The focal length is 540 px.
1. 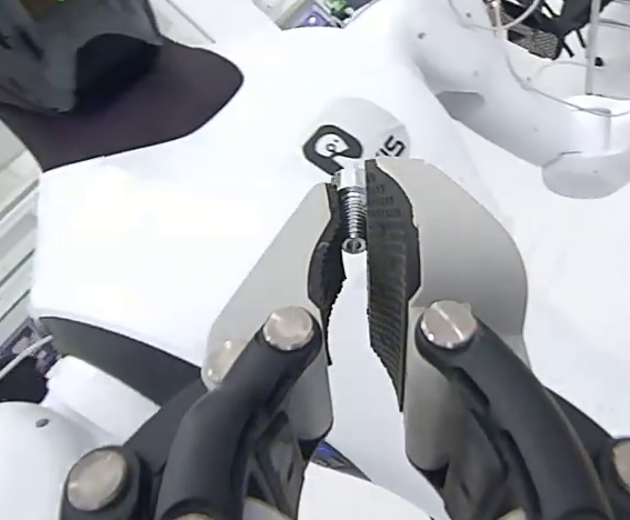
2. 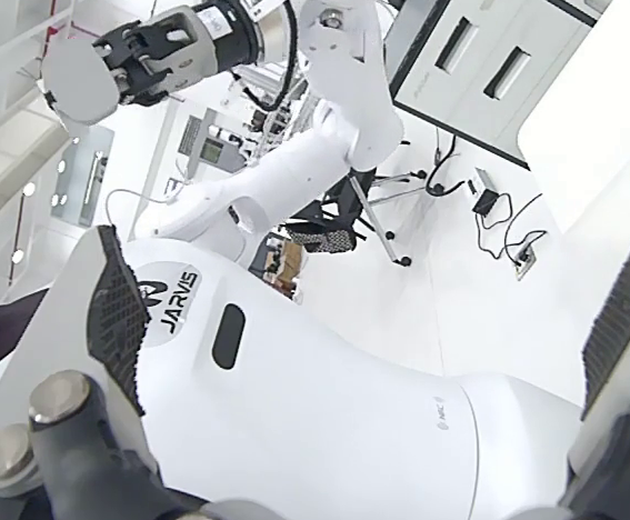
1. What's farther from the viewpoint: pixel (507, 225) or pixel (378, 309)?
pixel (378, 309)
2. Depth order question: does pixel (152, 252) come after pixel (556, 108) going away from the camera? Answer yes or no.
no
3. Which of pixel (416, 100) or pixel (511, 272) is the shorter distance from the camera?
pixel (416, 100)
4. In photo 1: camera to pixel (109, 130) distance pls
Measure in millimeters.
366 mm
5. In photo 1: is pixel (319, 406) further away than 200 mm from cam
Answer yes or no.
no
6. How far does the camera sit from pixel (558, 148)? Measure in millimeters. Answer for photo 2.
778 mm
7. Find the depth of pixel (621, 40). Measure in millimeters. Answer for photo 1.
2475 mm
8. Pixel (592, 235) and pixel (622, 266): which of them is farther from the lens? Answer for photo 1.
pixel (592, 235)
